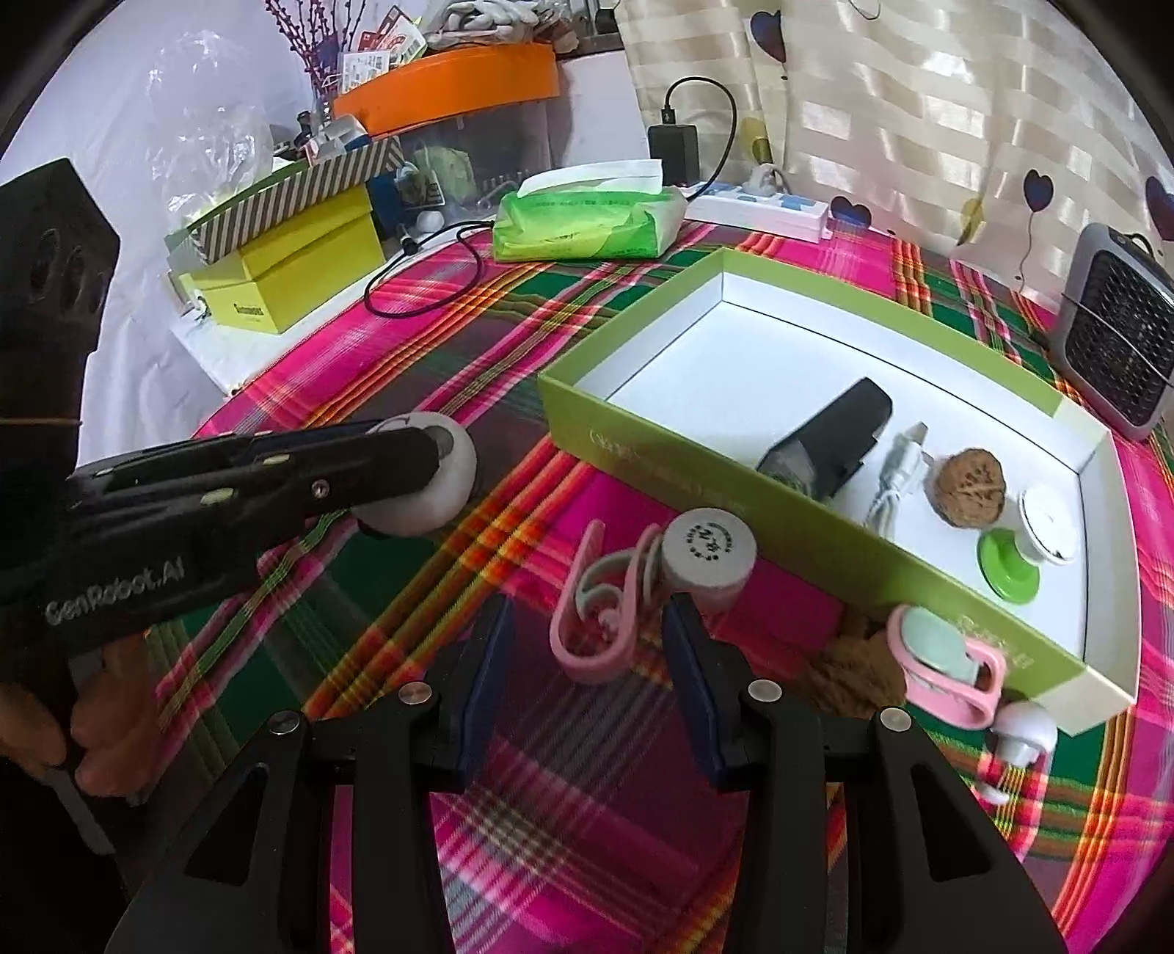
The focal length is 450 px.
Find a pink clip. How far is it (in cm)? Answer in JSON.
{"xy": [613, 607], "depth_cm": 12.2}
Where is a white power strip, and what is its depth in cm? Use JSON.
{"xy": [792, 216], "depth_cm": 30.2}
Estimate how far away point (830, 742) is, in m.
0.06
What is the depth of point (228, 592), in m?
0.06
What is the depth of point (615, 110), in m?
0.41
